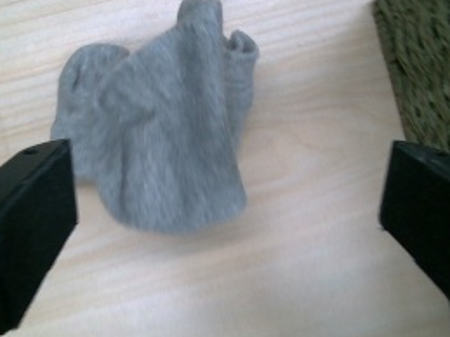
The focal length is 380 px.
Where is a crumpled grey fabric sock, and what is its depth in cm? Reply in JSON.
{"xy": [162, 139], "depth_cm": 17.2}
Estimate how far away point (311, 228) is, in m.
0.199
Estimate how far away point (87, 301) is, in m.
0.201
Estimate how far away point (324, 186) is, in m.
0.199
